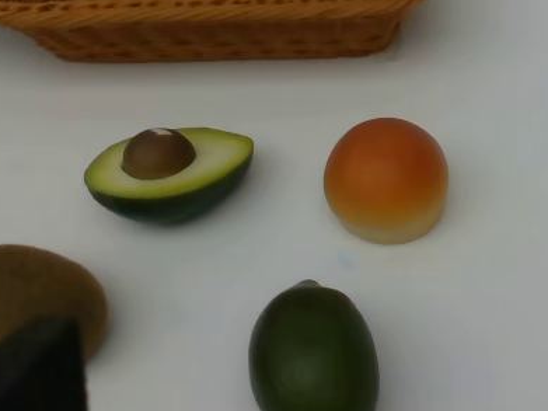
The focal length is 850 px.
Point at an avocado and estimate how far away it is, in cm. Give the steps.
Position in the image: (311, 355)
Opposite edges: (256, 399), (370, 338)
Apparent size = √((370 - 256)² + (399 - 338)²) = 129 px
Real size ≈ 5.4 cm
Depth = focal length × real size / apparent size = 850 × 5.4 / 129 = 35.6 cm
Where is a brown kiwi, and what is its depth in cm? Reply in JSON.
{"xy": [11, 285], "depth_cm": 39.9}
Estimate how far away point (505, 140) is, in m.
0.505
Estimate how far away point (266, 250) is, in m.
0.461
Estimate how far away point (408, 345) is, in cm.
41.8
